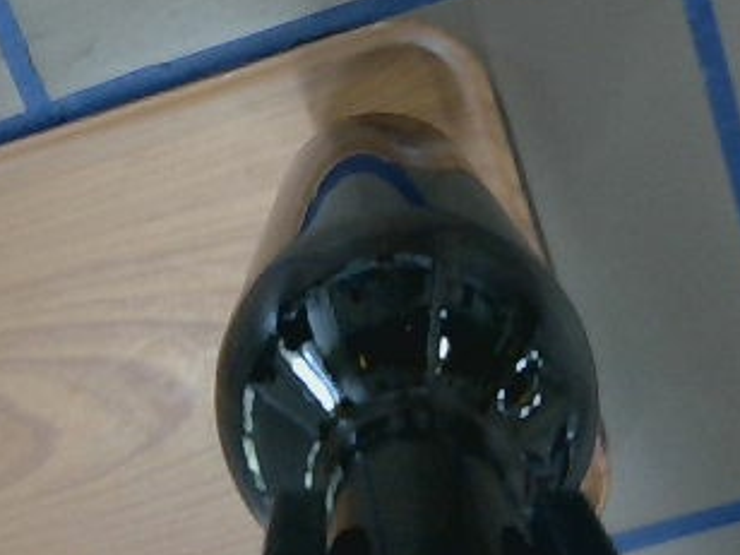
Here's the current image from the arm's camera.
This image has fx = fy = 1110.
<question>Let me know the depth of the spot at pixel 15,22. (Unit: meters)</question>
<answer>around 0.400 m</answer>
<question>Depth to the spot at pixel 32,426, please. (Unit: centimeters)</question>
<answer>around 45.5 cm</answer>
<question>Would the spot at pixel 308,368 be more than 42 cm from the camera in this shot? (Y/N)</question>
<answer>N</answer>
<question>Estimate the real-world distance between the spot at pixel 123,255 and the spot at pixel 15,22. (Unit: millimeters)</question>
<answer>around 97 mm</answer>
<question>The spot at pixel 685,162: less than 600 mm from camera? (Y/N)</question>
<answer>Y</answer>
